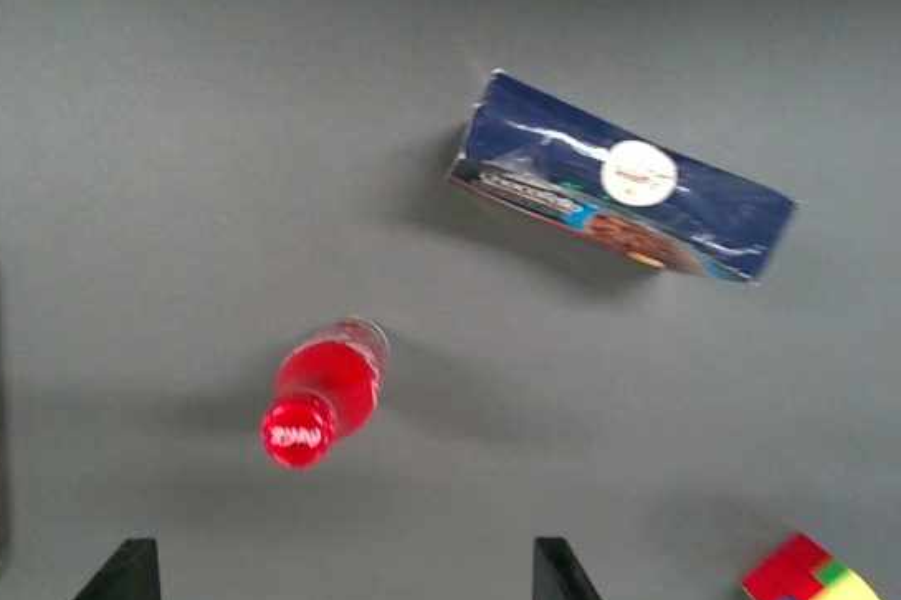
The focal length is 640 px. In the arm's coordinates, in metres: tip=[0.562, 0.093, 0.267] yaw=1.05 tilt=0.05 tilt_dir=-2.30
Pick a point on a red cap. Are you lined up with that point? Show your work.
Red cap: pixel (300, 422)
Where the gripper would land: (377, 395)
Error right in the image ≈ -0.026 m
Error up in the image ≈ 0.006 m (measured in the arm's xy plane; from this camera angle, the point appears below the landing spot)
Image right, in the arm's axes = (cos(yaw), sin(yaw)) = (cos(1.05), sin(1.05)) = (0.498, 0.867)
Image up, in the arm's axes = (-sin(yaw), cos(yaw)) = (-0.867, 0.498)
Move = error right · image right + error up · image up = -0.026 · (0.498, 0.867) + 0.006 · (-0.867, 0.498) = (-0.018, -0.020) m
Goal = tip + move = (0.562, 0.093) + (-0.018, -0.020) = (0.544, 0.073) m
Length of the move = √((-0.018)² + (-0.020)²) = 0.027 m
Lined up (within 0.02 m)? 0.027 ≥ 0.02, so no
